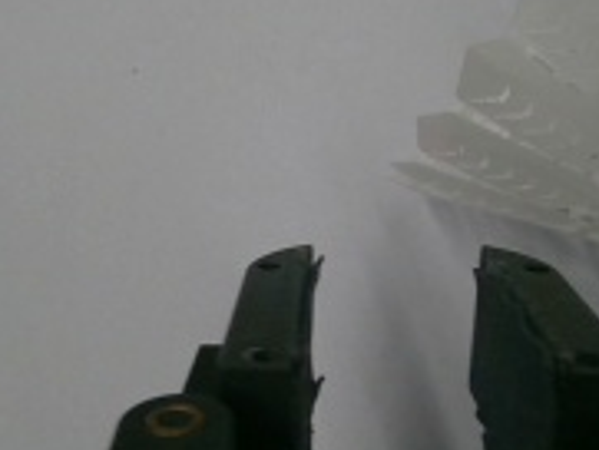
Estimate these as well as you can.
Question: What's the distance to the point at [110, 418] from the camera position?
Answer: ~14.1 centimetres

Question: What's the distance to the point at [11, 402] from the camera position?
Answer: ~14.6 centimetres

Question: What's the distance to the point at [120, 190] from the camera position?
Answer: ~16.1 centimetres

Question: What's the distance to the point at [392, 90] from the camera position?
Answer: ~15.8 centimetres

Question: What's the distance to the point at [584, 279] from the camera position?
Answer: ~13.5 centimetres

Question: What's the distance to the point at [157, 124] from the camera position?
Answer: ~16.6 centimetres

